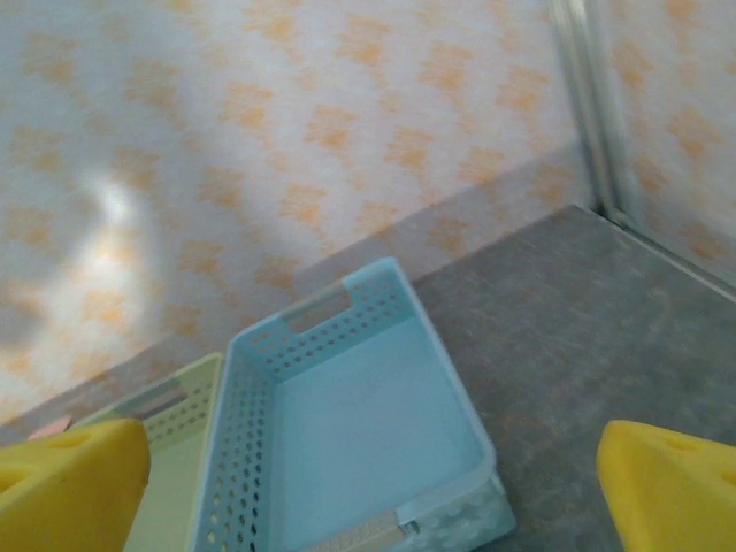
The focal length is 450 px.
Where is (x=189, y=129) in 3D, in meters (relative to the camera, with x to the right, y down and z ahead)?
(-0.198, -0.155, 0.483)

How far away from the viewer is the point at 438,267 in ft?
1.959

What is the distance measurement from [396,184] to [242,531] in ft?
1.271

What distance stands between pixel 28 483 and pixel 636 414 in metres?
0.359

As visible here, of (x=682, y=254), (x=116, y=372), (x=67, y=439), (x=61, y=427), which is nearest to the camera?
(x=67, y=439)

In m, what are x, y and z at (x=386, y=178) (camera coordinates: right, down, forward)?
(0.017, -0.112, 0.539)

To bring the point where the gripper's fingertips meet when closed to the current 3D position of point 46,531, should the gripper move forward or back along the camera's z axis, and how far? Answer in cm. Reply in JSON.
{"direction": "back", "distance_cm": 2.7}

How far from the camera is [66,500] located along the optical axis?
70 millimetres

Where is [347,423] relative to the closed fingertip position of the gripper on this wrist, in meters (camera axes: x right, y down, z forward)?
(-0.025, 0.112, 0.344)

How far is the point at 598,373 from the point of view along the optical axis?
0.362m

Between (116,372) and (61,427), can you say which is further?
(116,372)

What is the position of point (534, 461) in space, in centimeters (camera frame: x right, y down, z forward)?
(11.8, 13.8, 32.7)

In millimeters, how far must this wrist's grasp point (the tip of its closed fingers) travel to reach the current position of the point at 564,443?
288

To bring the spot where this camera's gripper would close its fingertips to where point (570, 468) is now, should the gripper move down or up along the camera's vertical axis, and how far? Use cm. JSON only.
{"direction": "down", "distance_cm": 10.2}

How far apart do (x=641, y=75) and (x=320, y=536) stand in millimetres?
509

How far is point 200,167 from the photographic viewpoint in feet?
1.650

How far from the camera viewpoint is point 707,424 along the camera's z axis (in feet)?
0.967

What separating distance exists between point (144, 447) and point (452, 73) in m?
0.496

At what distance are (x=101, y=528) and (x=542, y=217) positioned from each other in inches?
22.98

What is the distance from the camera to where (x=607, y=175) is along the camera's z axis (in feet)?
1.785

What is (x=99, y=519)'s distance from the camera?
0.258 feet

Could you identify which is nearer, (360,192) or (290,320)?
(290,320)

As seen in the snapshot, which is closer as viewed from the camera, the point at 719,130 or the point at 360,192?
the point at 719,130

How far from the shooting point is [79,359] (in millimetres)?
588

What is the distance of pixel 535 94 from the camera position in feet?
1.699

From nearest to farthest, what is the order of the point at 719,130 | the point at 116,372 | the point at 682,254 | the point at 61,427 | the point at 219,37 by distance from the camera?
the point at 719,130 < the point at 219,37 < the point at 682,254 < the point at 61,427 < the point at 116,372

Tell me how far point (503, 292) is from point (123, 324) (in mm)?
473
